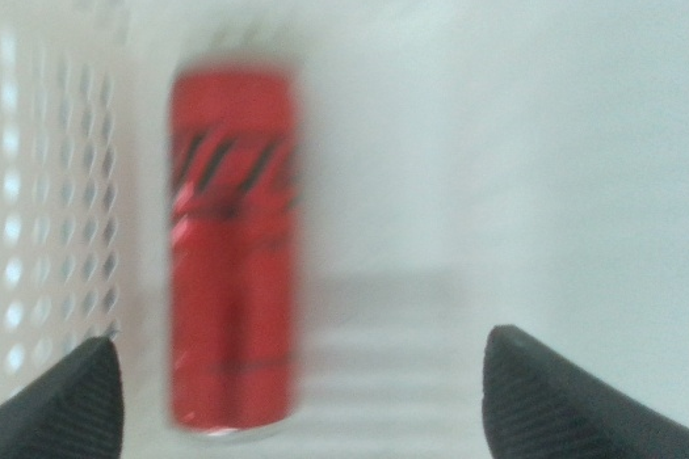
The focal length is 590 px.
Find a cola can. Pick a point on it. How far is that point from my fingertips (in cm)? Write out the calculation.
Where the fingertips would meet: at (308, 368), depth: about 11.9 cm
Cola can: at (235, 243), depth: about 21.8 cm
Ahead = object depth - fingertip depth = 21.8 - 11.9 = 9.9 cm
Right of the fingertips: about -2.4 cm
Down from the fingertips: about -2.2 cm
Straight-line distance = sqrt(ahead^2 + right^2 + down^2) = sqrt(9.9^2 + (-2.4)^2 + (-2.2)^2) = 10.4 cm
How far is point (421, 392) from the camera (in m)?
0.256
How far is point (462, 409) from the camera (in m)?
0.259
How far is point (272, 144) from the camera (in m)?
0.218
